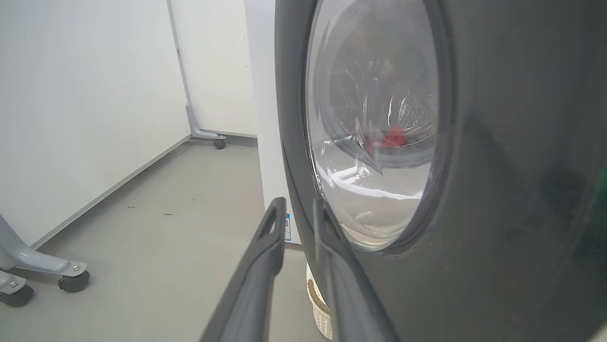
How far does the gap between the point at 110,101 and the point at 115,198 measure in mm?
370

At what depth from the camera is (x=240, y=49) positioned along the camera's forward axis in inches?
40.10

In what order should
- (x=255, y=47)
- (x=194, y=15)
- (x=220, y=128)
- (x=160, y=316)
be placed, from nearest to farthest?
(x=255, y=47) → (x=160, y=316) → (x=194, y=15) → (x=220, y=128)

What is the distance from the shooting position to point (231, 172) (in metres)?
1.076

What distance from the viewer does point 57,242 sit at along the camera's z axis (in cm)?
68.9

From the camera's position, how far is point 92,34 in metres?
0.683

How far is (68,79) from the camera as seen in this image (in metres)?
0.636

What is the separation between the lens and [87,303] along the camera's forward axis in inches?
20.84

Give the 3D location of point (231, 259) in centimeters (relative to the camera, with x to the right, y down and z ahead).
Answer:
(-20.6, 21.5, 65.8)

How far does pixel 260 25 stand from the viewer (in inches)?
15.26

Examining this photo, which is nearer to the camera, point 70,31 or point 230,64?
point 70,31

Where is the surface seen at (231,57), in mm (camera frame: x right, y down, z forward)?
(-329, -579, 1045)

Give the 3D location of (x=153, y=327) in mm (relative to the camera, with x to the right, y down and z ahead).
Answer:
(-328, 314, 492)

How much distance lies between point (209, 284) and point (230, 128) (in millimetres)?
876

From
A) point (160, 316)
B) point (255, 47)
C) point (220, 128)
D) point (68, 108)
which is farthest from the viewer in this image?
point (220, 128)

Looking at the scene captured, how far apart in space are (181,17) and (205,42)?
0.141 metres

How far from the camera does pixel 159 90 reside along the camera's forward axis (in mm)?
997

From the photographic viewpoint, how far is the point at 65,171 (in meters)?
0.660

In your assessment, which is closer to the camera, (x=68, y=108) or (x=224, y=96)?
(x=68, y=108)

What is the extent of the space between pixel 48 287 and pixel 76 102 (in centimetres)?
52.4

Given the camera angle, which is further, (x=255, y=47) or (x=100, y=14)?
(x=100, y=14)

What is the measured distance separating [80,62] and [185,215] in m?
0.566

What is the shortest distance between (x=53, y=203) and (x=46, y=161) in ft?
0.401
